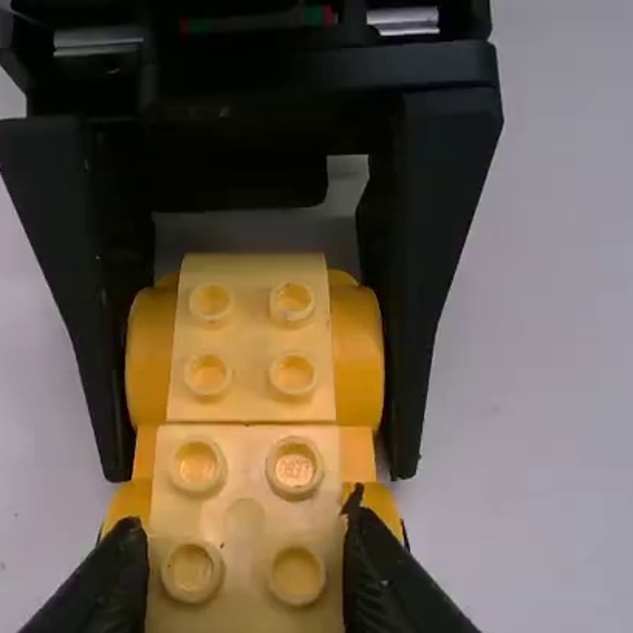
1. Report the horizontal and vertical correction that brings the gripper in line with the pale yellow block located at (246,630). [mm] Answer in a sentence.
The sideways and vertical offset from the gripper's axis to the pale yellow block located at (246,630) is 0 millimetres left and 11 millimetres down.
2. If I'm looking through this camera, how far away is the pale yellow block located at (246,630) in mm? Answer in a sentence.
Judging by eye, the pale yellow block located at (246,630) is 93 millimetres from the camera.
